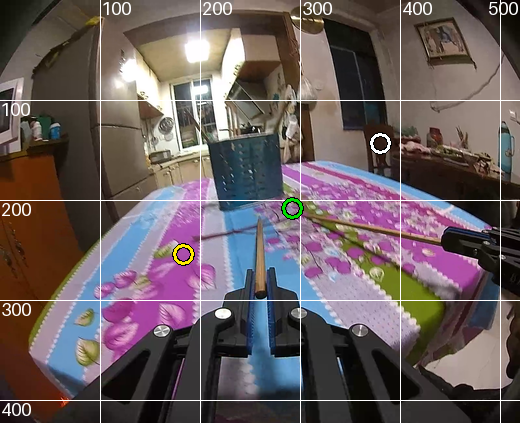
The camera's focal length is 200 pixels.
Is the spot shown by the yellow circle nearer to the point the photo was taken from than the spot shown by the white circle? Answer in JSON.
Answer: {"result": true}
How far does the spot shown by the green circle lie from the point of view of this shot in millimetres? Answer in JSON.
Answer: {"result_mm": 365}
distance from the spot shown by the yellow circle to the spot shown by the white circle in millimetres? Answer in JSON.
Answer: {"result_mm": 2147}
